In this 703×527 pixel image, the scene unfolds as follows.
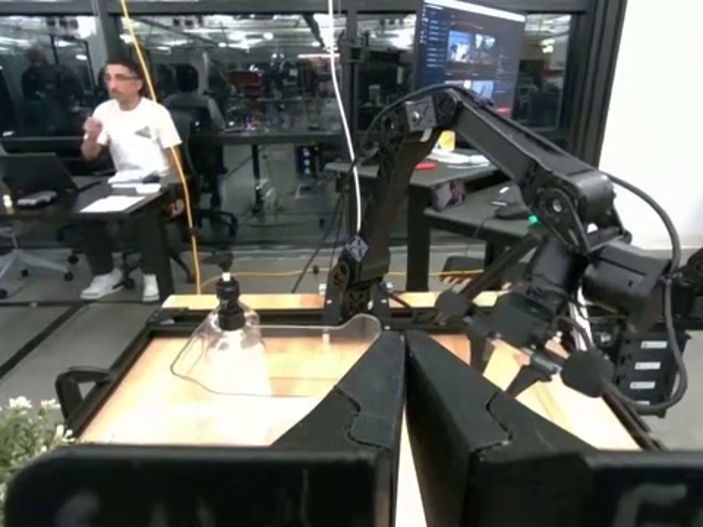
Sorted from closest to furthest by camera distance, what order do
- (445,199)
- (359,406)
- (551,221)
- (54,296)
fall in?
(359,406) < (551,221) < (445,199) < (54,296)

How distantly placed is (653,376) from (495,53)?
3.645ft

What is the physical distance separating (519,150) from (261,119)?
10.360ft

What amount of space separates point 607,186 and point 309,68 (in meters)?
3.172

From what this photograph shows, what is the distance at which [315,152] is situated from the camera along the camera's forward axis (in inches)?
138.85

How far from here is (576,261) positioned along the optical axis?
0.482m

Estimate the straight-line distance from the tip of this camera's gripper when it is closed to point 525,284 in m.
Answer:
0.422

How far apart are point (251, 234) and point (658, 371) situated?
10.046 ft

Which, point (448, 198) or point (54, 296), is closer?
point (448, 198)

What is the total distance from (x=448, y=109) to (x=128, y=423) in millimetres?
577

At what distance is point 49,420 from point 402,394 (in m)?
0.405

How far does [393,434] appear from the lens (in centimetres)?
6.1

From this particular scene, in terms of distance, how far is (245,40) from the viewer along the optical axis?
3.238 metres

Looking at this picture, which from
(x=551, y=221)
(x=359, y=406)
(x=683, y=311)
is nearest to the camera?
(x=359, y=406)

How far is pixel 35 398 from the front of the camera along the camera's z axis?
1.870m

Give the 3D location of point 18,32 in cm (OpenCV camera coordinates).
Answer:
(-216.9, -150.2, 311.3)

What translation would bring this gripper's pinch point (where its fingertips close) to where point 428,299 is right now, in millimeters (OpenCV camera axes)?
(142, 51, 835)

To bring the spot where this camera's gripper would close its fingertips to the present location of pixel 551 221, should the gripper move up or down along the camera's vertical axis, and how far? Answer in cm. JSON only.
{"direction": "up", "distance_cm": 6.3}

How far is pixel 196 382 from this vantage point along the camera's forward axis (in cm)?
71.2

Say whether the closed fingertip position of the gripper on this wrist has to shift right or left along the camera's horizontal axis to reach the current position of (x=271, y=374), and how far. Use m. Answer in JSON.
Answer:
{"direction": "left", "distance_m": 0.136}

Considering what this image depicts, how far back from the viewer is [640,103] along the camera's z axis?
2951mm

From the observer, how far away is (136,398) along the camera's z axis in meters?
0.678

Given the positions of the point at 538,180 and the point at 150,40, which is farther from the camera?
the point at 150,40

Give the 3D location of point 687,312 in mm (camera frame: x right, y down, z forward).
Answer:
(602, 88, 829)

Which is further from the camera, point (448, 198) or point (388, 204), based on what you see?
point (448, 198)

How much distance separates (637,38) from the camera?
282.3cm

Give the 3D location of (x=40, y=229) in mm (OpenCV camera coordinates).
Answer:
(-2130, -235, 3261)
